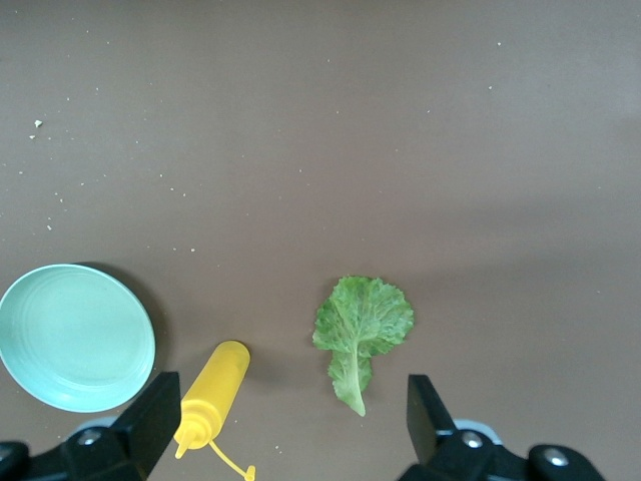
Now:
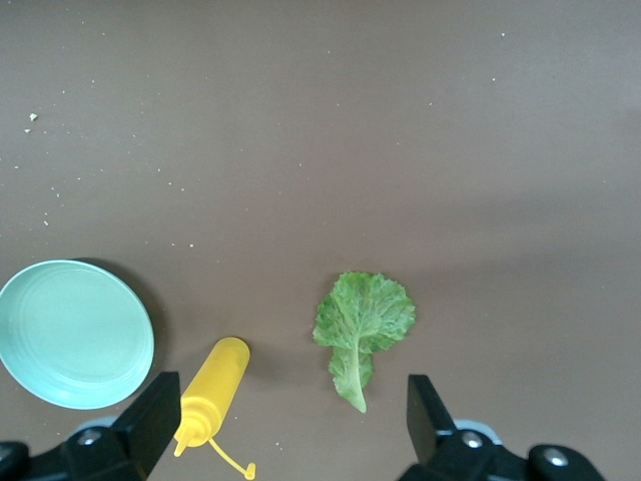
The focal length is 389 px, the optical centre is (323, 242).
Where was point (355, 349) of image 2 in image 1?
[354, 353]
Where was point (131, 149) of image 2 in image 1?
[134, 155]
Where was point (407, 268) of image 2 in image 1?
[405, 272]
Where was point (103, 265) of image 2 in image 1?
[105, 269]
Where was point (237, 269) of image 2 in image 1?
[238, 273]
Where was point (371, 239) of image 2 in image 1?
[369, 244]
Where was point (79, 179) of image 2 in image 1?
[82, 185]
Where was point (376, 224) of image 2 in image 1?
[374, 230]
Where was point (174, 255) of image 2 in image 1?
[176, 259]
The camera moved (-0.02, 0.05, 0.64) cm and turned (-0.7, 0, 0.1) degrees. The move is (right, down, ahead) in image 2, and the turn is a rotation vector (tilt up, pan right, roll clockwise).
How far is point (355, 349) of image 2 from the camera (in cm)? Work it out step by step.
Same point in image 1: (354, 353)
Lens distortion: small
Corrected for the turn = (354, 353) rotated by (0.7, 0, -0.1) degrees = (354, 348)
Parallax in x = 354 - 355 = -1 px, too small to triangulate
Depth by eye ≈ 46.6 cm
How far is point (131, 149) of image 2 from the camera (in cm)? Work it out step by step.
Same point in image 1: (134, 155)
Lens distortion: small
Corrected for the turn = (134, 155) rotated by (0.7, 0, -0.1) degrees = (133, 150)
Parallax in x = 133 - 131 = 2 px, too small to triangulate
Depth by eye ≈ 44.5 cm
